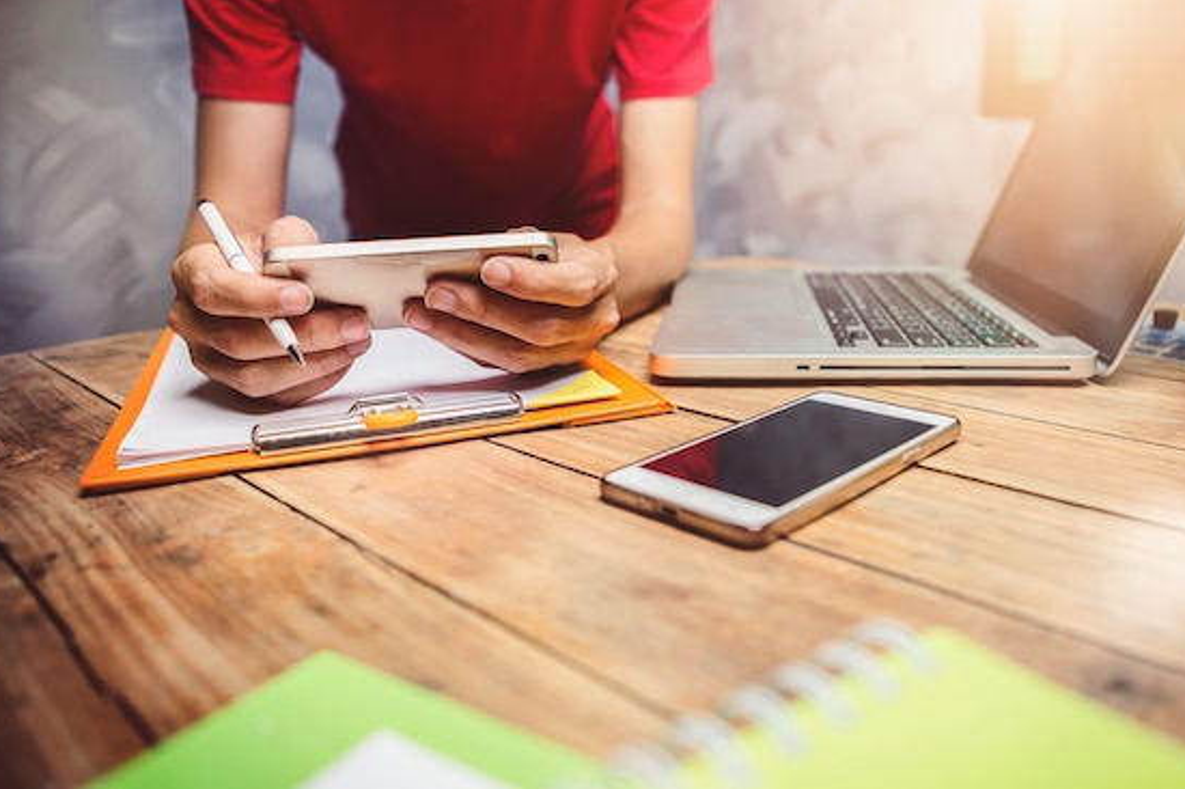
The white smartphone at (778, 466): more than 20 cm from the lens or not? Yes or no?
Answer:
yes
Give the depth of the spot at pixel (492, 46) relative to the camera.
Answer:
~85 cm
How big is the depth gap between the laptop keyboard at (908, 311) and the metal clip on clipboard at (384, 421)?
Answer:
~16 cm
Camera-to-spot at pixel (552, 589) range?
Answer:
~38 cm
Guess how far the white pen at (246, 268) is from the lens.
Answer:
~51 cm
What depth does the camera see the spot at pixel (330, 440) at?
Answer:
~49 cm
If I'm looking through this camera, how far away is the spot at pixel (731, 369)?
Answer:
~57 cm
